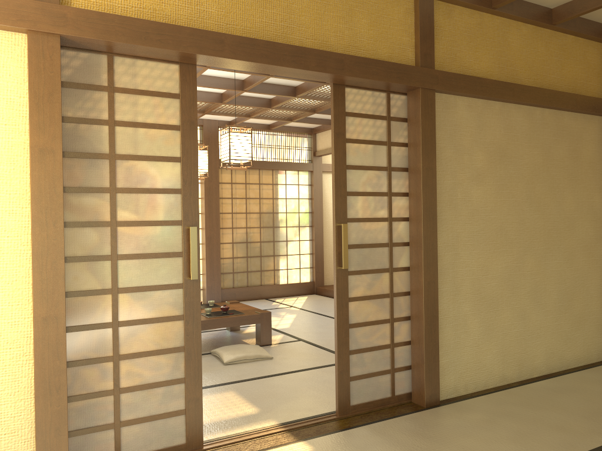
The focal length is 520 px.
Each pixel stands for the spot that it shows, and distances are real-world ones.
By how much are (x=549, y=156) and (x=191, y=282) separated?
319 cm

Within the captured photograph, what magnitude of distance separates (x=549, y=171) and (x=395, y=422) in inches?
98.6

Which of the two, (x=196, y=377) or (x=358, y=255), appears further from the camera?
(x=358, y=255)

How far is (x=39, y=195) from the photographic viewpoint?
2.46 m

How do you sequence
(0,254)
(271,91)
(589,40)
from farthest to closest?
(271,91) → (589,40) → (0,254)

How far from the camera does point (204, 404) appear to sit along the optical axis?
12.3 ft

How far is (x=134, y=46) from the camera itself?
2677 mm

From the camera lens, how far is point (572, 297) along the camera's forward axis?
14.9 feet

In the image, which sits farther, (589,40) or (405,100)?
(589,40)

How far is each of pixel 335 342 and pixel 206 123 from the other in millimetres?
5743

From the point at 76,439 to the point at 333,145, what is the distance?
2284mm

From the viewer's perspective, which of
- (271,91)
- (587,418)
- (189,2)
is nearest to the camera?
(189,2)

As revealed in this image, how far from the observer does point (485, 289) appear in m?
4.01

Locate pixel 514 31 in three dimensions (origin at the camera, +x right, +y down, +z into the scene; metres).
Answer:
(1.71, -1.56, 4.18)

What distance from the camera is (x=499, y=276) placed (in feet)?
13.4

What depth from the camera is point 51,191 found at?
2.49 metres

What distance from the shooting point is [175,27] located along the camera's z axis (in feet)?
9.06

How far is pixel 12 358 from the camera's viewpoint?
8.03 feet

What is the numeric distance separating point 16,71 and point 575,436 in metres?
3.62

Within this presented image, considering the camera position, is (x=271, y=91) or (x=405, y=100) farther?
(x=271, y=91)

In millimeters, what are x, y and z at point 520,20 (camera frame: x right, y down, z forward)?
(1765, -1647, 4190)

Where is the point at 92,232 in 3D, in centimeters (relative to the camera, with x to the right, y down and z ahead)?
(-110, 4, 274)

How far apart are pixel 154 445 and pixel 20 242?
133cm
